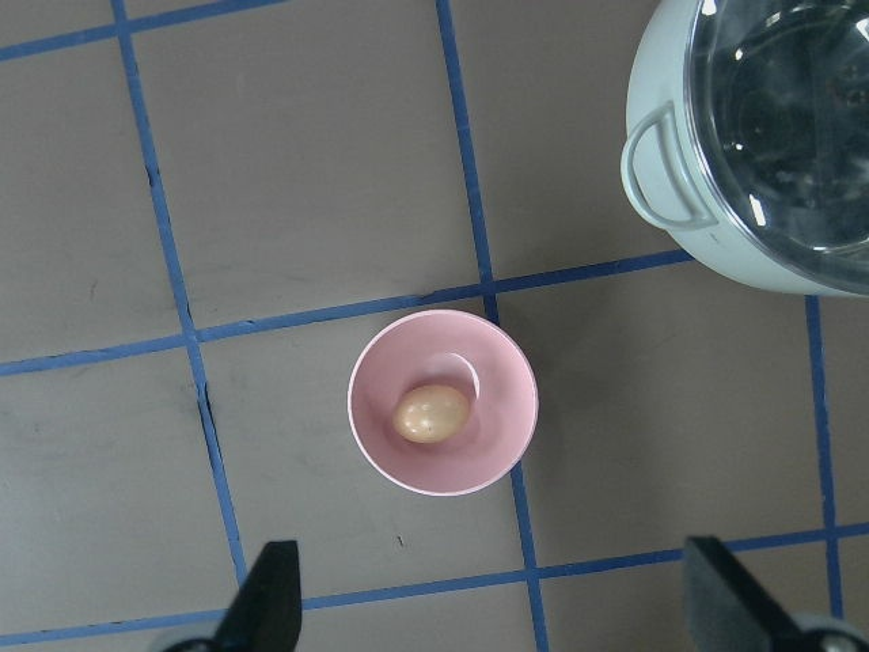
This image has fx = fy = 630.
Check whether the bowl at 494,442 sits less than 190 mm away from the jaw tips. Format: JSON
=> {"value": false}
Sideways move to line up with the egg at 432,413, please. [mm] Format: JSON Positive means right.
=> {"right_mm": -17}
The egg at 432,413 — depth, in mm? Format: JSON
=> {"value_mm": 463}
